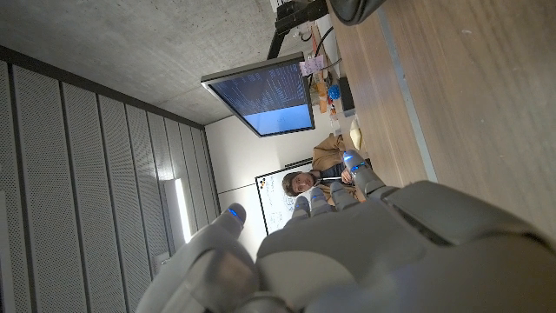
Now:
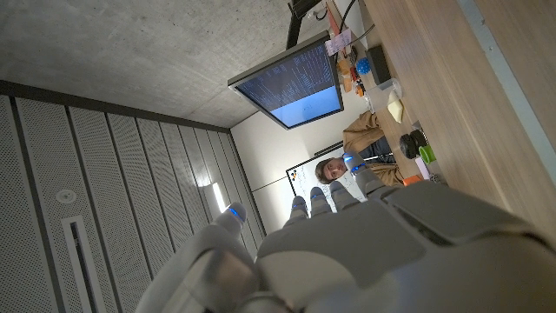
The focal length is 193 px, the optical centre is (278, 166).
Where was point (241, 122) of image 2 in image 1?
[217, 121]
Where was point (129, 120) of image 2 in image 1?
[88, 95]
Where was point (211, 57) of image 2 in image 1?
[193, 50]
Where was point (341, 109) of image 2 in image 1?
[312, 127]
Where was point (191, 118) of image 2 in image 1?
[163, 107]
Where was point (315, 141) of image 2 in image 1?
[287, 153]
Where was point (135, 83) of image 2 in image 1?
[103, 57]
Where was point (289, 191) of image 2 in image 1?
[256, 199]
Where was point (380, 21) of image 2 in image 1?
[345, 57]
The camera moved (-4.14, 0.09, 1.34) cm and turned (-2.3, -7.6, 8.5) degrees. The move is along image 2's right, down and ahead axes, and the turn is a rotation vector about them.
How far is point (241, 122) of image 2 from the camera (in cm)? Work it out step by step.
Match in image 1: (217, 121)
Lens distortion: small
Without the rotation = (217, 121) rotated by (2.3, 7.6, -8.5) degrees = (237, 122)
Disparity in x = 237 - 241 = -4 px, too small to triangulate
Estimated depth ≈ 266.7 cm
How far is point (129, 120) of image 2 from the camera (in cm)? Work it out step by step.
Match in image 1: (88, 95)
Lens distortion: small, but non-square pixels can throw off triangulation
Estimated depth ≈ 147.6 cm
